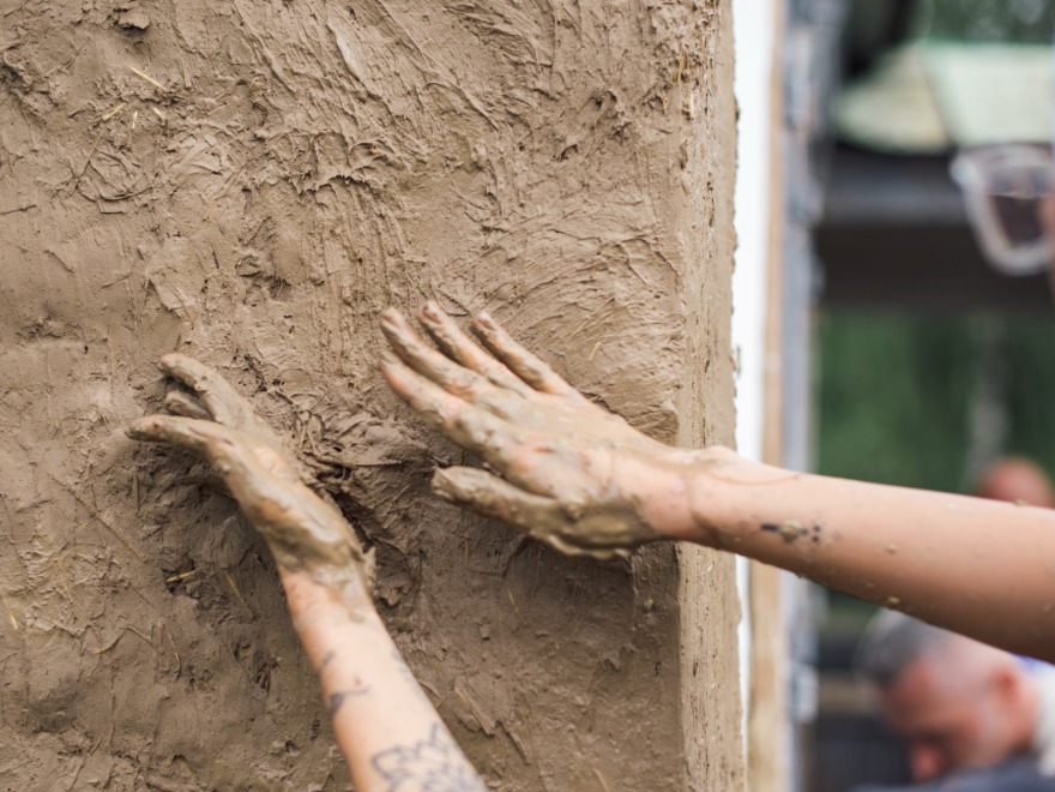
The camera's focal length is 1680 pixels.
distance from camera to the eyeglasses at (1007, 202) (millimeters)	634
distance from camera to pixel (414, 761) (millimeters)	248
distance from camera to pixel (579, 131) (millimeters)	291
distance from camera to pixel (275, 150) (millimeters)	298
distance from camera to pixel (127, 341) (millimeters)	301
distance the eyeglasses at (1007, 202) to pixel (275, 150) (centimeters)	41.7
